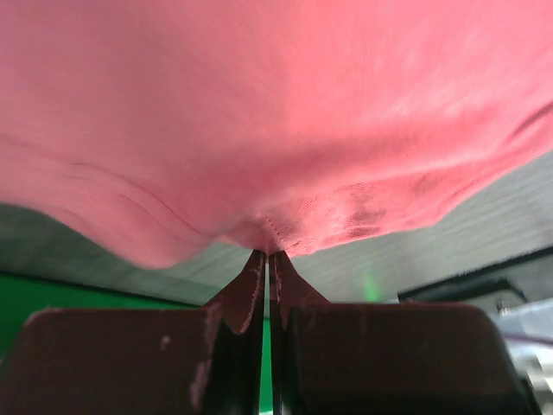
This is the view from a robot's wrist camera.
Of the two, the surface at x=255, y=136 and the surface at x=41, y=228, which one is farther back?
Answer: The surface at x=41, y=228
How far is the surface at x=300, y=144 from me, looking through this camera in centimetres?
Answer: Approx. 10 centimetres
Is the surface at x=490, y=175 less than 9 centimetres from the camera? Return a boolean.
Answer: False
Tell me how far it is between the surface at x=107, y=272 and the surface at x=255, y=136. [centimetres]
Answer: Approx. 11 centimetres
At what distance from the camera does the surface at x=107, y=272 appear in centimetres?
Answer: Approx. 16 centimetres
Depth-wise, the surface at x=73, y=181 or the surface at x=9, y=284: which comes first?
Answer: The surface at x=73, y=181
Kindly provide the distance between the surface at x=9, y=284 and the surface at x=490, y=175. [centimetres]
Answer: Approx. 20 centimetres
